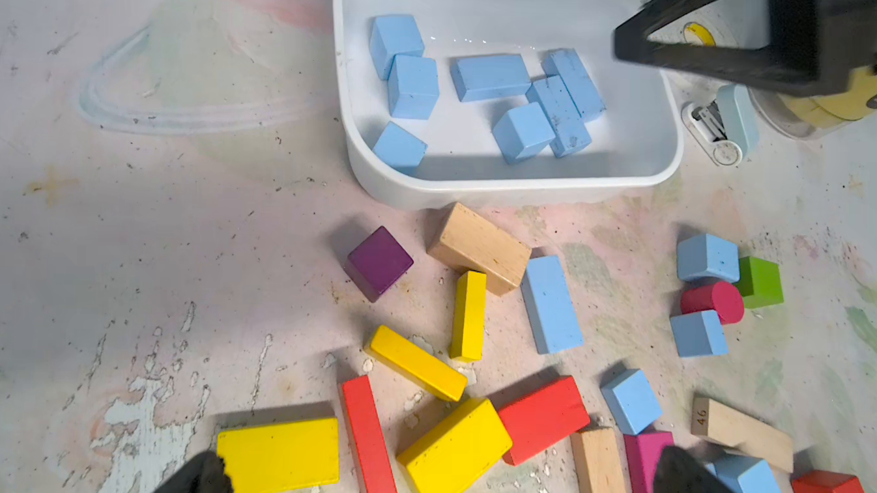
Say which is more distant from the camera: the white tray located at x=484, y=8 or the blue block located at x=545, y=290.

The white tray, by depth.

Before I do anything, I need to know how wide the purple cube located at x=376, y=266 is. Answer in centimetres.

Approximately 3.4 cm.

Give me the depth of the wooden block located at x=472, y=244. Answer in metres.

Depth: 0.281 m.

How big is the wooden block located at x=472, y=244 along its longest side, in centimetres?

Around 6.1 cm long.

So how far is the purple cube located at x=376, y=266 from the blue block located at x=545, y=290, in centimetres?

About 12.0 cm, straight-line.

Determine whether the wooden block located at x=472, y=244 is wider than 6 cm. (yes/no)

no

